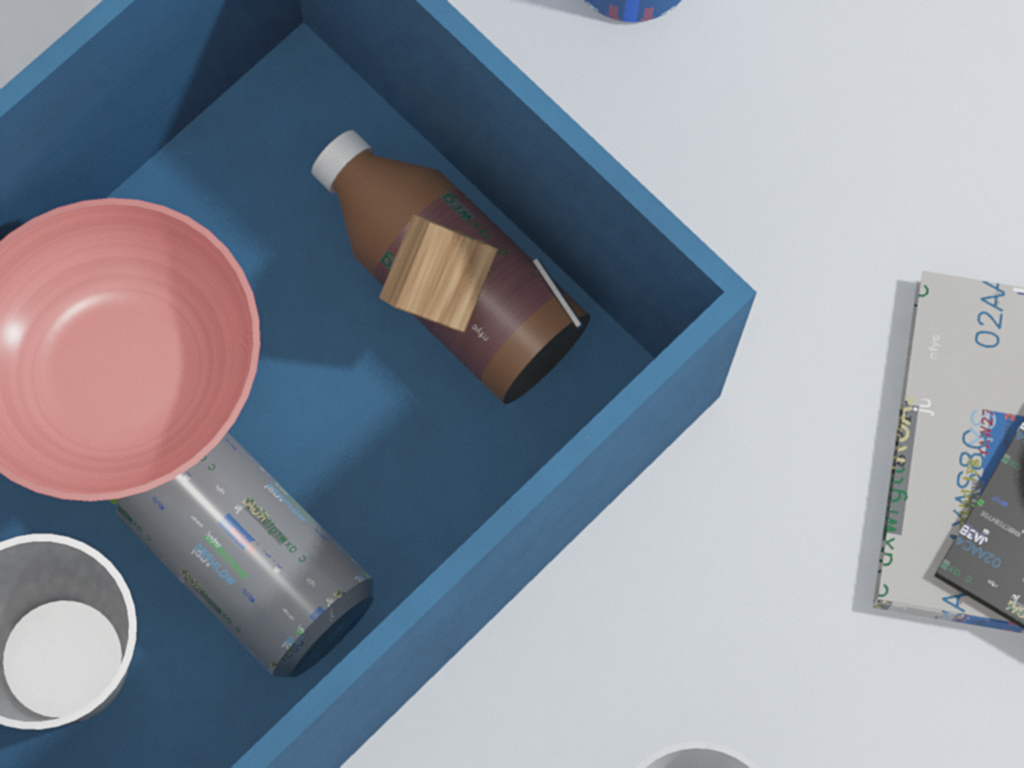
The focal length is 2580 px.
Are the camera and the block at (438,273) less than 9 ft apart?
Yes.

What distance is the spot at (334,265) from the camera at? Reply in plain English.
From the lens, the spot at (334,265) is about 4.3 ft away.

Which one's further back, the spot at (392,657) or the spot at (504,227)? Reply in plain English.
Checking the spot at (392,657) against the spot at (504,227), the farther from the camera turns out to be the spot at (504,227).

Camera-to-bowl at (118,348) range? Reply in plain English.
The z-distance from the camera to the bowl at (118,348) is 4.0 ft.

